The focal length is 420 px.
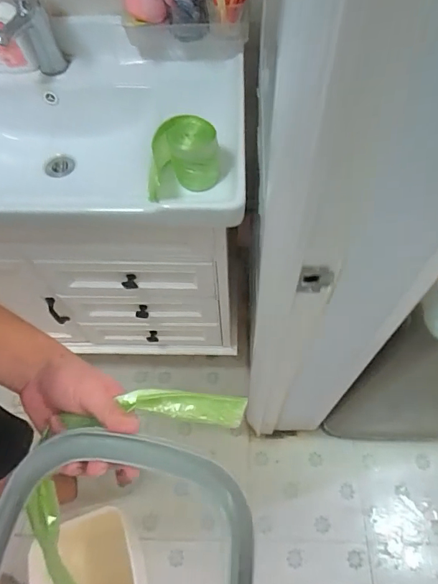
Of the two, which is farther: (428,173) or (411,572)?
(411,572)

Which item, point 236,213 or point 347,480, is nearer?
point 236,213

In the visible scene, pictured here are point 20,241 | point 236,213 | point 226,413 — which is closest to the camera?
point 226,413

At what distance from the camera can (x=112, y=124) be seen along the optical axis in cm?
86.3

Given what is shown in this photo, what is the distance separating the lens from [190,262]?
2.578 feet

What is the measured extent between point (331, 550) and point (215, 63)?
1.18 meters

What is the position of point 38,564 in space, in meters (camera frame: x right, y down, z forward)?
(-0.372, 0.544, 0.975)

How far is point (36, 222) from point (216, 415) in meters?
0.44

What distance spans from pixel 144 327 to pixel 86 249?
1.166 ft

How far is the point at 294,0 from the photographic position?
0.45 meters

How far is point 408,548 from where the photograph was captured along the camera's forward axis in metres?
1.17

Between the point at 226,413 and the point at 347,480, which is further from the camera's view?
the point at 347,480

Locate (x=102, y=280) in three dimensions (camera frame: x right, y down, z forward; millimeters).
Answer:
(-237, -36, 866)

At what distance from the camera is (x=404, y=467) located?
4.029ft

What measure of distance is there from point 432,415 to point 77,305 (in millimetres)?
833

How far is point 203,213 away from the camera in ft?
2.02

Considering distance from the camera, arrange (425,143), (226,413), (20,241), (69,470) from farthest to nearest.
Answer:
(20,241), (425,143), (226,413), (69,470)

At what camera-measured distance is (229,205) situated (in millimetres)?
606

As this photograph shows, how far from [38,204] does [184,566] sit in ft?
3.15

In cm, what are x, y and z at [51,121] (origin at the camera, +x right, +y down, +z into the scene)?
(-35.9, -37.5, 86.0)

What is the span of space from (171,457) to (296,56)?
548 millimetres

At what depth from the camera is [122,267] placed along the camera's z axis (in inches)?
31.98

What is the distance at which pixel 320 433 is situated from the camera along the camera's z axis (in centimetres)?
127.3
